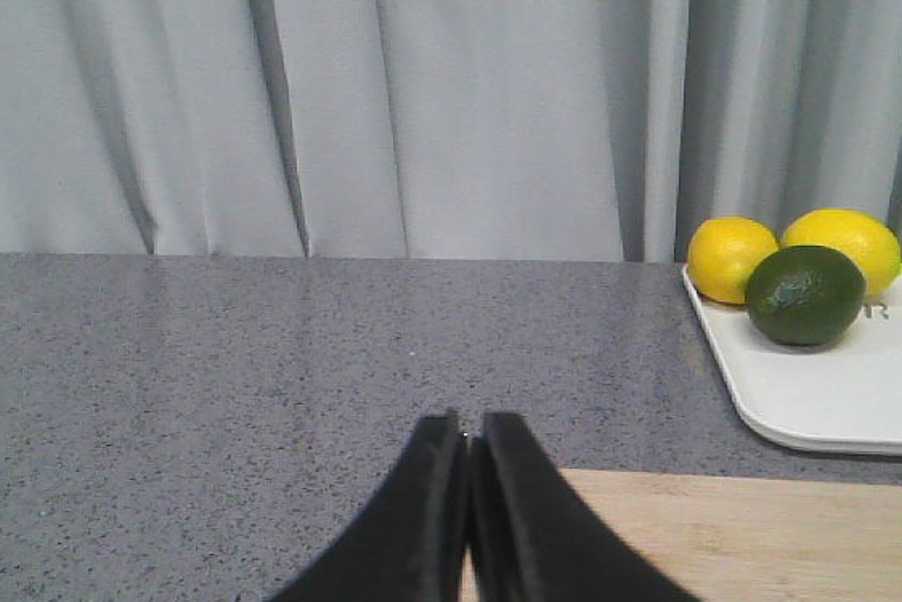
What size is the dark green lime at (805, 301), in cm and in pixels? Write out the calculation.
True size ≈ 6.4 cm
Edges: (805, 246), (805, 344)
Size in the image = 344 - 246 = 98 px
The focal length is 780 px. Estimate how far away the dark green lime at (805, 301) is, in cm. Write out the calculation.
Depth = focal length × true size / size in the image = 780 × 6.4 / 98 = 50.9 cm
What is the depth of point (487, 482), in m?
0.106
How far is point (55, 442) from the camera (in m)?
0.438
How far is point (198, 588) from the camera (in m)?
0.335
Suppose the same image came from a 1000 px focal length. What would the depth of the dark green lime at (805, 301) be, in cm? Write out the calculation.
Depth = focal length × true size / size in the image = 1000 × 6.4 / 98 = 65.3 cm
